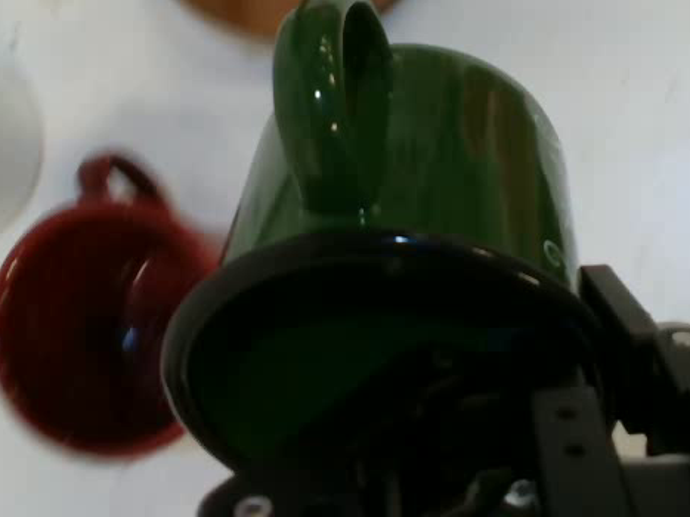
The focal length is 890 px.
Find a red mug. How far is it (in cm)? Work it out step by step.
Location: (83, 340)
Edge pixels: (69, 450), (127, 158)
Size in the image = √((127 − 69)² + (450 − 158)²) = 298 px
Physical size ≈ 12.3 cm
Distance from the camera = focal length × physical size ÷ size in the image = 890 × 12.3 ÷ 298 = 36.7 cm
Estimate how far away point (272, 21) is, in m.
0.423
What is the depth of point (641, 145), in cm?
38.6
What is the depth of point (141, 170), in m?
0.404
